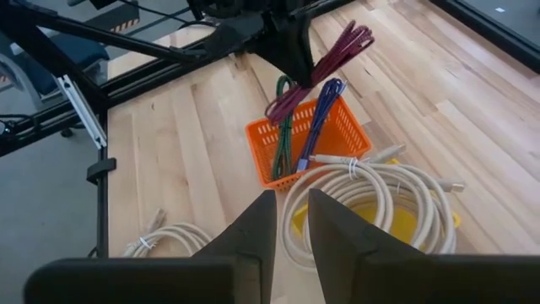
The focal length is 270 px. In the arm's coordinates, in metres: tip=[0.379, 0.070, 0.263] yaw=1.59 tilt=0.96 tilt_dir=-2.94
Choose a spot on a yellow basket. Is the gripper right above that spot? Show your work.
Yellow basket: at (403, 225)
Going straight down, the gripper lands at: (333, 289)
Gap right in the picture ≈ 0.092 m
Gap up in the picture ≈ 0.062 m
Picture right, in the arm's axes = (cos(yaw), sin(yaw)) = (cos(1.59), sin(1.59)) = (-0.019, 1.000)
Picture up, in the arm's axes = (-sin(yaw), cos(yaw)) = (-1.000, -0.019)
Move = gap right · picture right + gap up · picture up = 0.092 · (-0.019, 1.000) + 0.062 · (-1.000, -0.019) = (-0.064, 0.091) m
Target = tip + move = (0.379, 0.070) + (-0.064, 0.091) = (0.315, 0.161) m
Distance to move = √((-0.064)² + 0.091²) = 0.111 m
Lined up (within 0.02 m)? 0.111 ≥ 0.02, so no
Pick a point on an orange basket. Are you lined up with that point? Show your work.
Orange basket: at (343, 140)
Going straight down, the gripper lands at: (333, 289)
Gap right in the picture ≈ 0.043 m
Gap up in the picture ≈ 0.207 m
Picture right, in the arm's axes = (cos(yaw), sin(yaw)) = (cos(1.59), sin(1.59)) = (-0.019, 1.000)
Picture up, in the arm's axes = (-sin(yaw), cos(yaw)) = (-1.000, -0.019)
Move = gap right · picture right + gap up · picture up = 0.043 · (-0.019, 1.000) + 0.207 · (-1.000, -0.019) = (-0.208, 0.039) m
Target = tip + move = (0.379, 0.070) + (-0.208, 0.039) = (0.171, 0.109) m
Distance to move = √((-0.208)² + 0.039²) = 0.212 m
Lined up (within 0.02 m)? 0.212 ≥ 0.02, so no
